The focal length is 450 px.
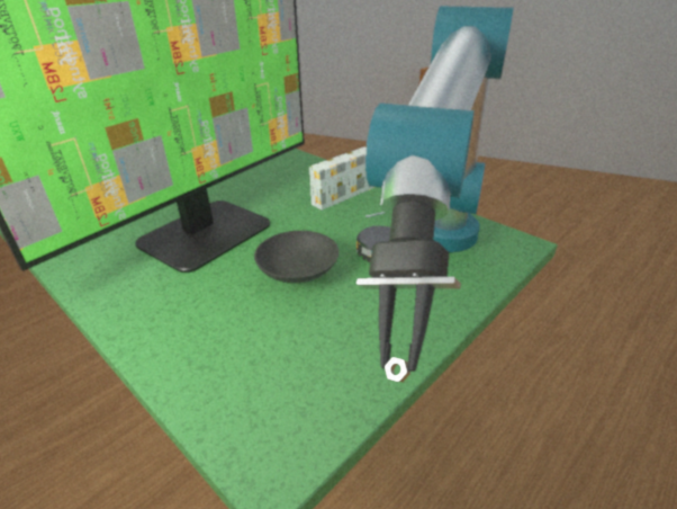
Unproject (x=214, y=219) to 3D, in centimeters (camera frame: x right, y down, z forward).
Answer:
(-25.3, -7.3, 91.8)

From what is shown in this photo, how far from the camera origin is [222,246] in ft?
2.735

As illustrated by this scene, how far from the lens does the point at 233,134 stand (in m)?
0.853

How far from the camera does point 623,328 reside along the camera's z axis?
1.861 m

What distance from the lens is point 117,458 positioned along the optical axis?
1.421 metres

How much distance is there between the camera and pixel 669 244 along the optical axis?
7.789ft

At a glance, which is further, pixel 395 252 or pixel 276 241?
pixel 276 241

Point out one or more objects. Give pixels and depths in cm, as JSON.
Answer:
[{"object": "box", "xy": [339, 179], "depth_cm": 95.9}, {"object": "monitor", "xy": [135, 112], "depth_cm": 68.7}, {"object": "bowl", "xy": [296, 256], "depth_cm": 81.3}]

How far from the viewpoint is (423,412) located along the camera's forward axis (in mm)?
1539

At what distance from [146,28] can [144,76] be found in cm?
6.5

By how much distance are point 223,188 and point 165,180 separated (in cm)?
29.0

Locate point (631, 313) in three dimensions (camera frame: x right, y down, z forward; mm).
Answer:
(1278, 257, 1934)

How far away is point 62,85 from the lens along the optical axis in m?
0.596

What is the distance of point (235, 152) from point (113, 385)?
121.6cm

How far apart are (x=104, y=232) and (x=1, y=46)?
27.7cm

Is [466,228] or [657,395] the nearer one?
[466,228]

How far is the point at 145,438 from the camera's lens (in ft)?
4.850

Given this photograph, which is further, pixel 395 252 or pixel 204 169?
pixel 204 169
